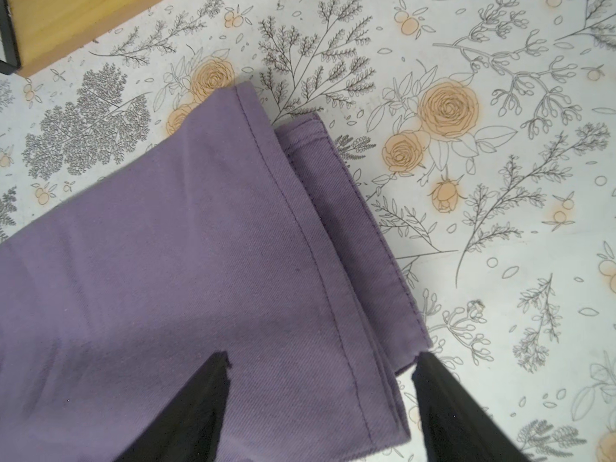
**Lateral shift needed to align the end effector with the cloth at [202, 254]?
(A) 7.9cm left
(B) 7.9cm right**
A

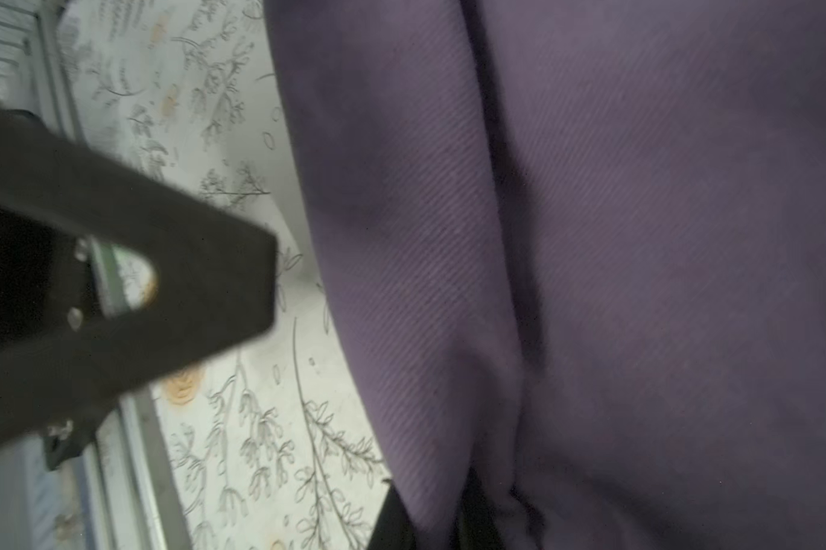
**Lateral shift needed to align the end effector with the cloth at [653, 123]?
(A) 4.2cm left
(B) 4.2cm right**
B

